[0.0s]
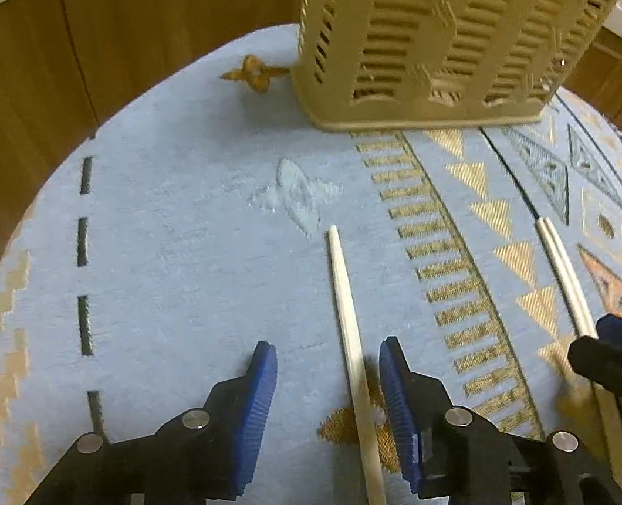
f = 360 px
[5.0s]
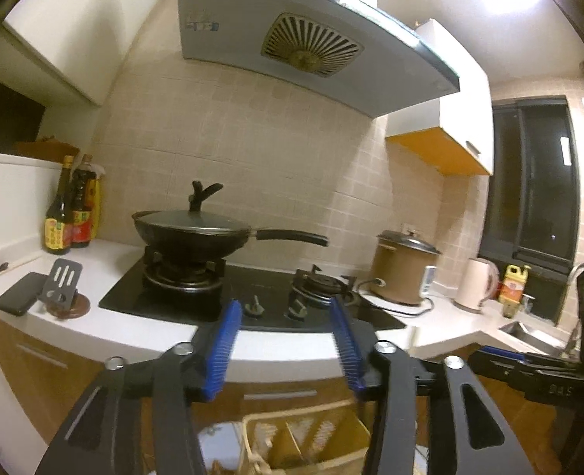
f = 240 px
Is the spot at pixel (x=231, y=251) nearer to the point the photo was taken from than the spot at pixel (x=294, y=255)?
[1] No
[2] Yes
2
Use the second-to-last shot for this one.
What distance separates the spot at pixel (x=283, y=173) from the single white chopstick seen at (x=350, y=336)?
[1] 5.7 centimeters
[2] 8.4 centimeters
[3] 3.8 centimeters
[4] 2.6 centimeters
2
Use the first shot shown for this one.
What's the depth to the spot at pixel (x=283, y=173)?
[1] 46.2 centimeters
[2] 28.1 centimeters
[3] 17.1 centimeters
3
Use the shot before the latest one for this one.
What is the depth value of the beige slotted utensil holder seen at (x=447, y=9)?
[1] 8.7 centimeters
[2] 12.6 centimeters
2
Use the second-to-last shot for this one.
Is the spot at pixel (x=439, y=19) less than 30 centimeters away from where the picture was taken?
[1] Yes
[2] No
1
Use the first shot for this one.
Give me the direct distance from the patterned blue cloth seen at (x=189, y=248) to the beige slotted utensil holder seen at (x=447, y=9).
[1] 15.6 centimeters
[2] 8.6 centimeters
1
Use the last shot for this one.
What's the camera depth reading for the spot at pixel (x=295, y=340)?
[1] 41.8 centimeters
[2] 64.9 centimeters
1
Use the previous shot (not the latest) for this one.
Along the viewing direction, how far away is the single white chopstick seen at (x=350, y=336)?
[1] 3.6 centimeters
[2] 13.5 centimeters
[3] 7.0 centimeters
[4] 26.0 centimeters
2
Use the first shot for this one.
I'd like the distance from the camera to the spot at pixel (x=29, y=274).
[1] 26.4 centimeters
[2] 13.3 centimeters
2
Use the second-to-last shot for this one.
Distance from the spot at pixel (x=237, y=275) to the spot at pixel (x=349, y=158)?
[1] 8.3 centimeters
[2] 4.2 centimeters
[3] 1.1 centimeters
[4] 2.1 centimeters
1
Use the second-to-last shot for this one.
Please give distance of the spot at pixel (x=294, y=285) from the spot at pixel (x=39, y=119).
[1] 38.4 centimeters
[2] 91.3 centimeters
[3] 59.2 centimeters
1
